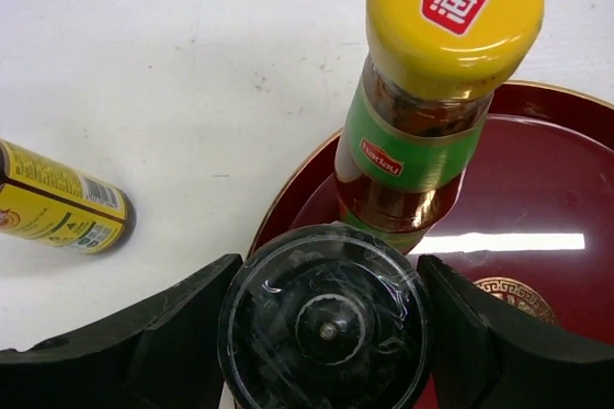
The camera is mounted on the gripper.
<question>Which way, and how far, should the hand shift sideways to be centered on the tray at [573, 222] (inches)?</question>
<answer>right: 5.7</answer>
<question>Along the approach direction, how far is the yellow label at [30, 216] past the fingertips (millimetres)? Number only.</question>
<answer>37</answer>
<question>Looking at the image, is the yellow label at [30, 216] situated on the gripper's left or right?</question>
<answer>left</answer>
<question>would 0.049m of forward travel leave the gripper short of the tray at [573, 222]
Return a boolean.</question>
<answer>true</answer>
